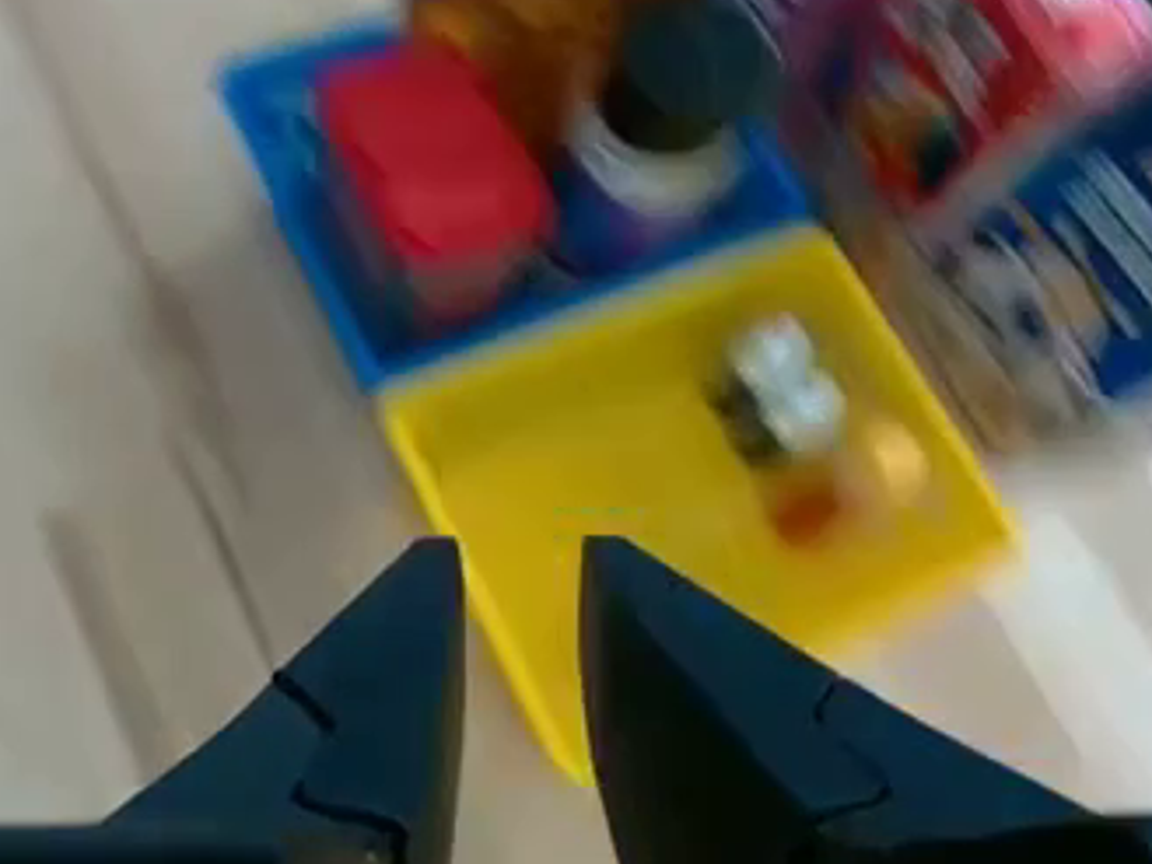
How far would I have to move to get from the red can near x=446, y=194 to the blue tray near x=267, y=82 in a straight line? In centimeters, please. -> 7.9 centimeters
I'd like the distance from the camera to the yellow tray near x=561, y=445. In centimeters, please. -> 36.7 centimeters
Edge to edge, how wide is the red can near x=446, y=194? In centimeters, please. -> 5.2 centimeters
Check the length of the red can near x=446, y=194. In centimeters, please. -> 7.5 centimeters
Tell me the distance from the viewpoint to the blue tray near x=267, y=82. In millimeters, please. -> 341 millimeters
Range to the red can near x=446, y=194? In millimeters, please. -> 300 millimeters
